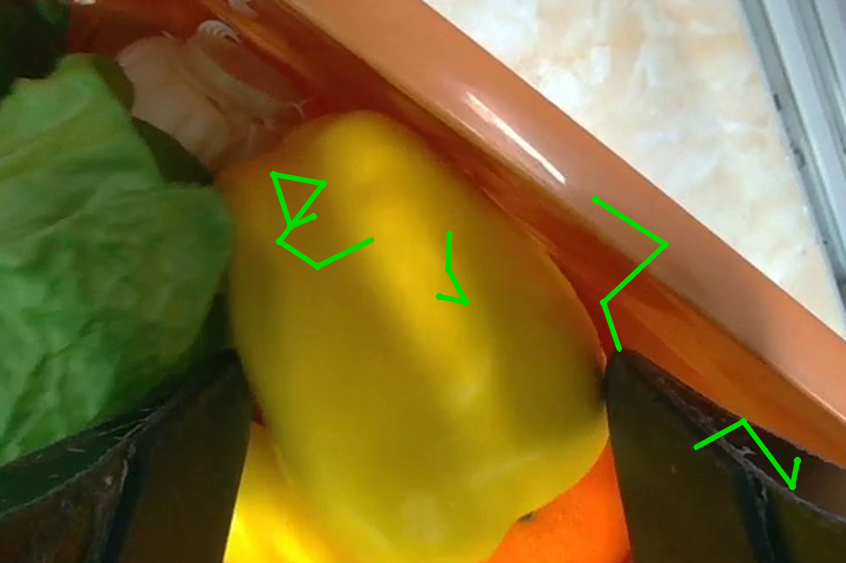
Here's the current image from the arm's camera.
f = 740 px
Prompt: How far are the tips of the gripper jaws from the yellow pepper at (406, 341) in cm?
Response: 2.2

